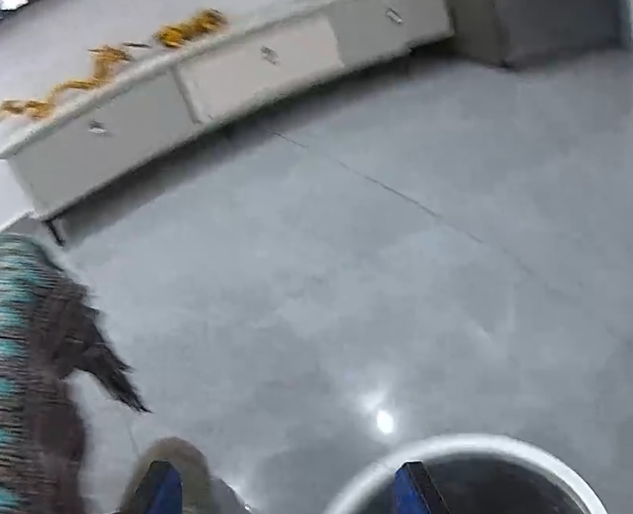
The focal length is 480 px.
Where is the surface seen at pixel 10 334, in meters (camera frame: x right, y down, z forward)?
(-0.233, 0.049, 0.311)

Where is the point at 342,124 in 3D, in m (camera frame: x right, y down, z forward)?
(0.094, -0.475, 1.669)

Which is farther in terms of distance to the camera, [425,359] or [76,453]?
[425,359]

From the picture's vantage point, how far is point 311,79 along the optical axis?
5.752ft

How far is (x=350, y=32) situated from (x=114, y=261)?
47.93 inches

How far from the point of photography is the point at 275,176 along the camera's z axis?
1473mm

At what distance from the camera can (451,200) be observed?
3.837ft

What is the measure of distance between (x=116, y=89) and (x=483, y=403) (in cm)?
137.8

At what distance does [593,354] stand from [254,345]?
64.3 cm

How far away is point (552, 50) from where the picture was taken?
1851 millimetres

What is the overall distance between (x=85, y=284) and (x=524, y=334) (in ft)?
3.777

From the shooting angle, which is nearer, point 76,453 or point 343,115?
point 76,453

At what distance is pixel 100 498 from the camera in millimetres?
714

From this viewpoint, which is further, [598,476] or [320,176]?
[320,176]

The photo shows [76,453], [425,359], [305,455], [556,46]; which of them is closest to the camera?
[76,453]

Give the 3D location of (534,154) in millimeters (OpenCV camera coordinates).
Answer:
(627, -322, 1282)

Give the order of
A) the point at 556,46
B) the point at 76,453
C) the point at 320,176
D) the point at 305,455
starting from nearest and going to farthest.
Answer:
the point at 76,453 → the point at 305,455 → the point at 320,176 → the point at 556,46

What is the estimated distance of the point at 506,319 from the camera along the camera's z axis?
2.744 feet

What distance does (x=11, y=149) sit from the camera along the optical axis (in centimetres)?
128.2

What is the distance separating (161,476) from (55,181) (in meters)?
1.577

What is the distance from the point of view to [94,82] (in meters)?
1.490

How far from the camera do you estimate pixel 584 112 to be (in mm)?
1450

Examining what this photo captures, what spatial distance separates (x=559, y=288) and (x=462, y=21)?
1.499m
